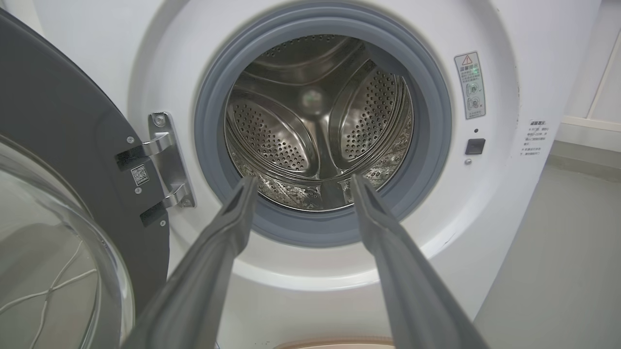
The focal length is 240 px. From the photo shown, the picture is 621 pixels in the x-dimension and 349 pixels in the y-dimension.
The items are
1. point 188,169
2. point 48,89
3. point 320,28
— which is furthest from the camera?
point 188,169

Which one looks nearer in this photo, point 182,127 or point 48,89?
point 48,89

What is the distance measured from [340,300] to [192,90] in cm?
42.3

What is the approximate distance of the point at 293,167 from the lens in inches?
30.73

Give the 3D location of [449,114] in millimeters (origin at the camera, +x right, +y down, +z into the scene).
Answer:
(181, -70, 305)

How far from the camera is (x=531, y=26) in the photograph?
0.243 m

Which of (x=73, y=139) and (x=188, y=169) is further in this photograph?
(x=188, y=169)

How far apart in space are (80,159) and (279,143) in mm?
549

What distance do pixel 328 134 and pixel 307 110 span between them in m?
0.097

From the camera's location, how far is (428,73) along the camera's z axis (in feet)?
0.921

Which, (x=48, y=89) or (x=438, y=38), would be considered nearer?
(x=48, y=89)

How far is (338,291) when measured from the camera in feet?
1.395

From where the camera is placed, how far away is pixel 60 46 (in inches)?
9.93

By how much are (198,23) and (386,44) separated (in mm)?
211

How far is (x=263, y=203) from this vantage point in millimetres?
431

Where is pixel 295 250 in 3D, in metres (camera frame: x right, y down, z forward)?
(-0.022, 0.143, 0.413)

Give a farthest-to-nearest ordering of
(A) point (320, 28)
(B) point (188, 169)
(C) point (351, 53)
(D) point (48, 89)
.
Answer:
(C) point (351, 53), (B) point (188, 169), (A) point (320, 28), (D) point (48, 89)

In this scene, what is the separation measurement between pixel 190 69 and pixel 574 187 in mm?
1565

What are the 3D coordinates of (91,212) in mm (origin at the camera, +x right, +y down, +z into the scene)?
(-212, 43, 228)

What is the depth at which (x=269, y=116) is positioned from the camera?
711 mm

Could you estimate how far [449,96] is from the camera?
298 mm

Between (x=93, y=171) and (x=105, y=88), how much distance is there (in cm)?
11.0

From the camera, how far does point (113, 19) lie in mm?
243
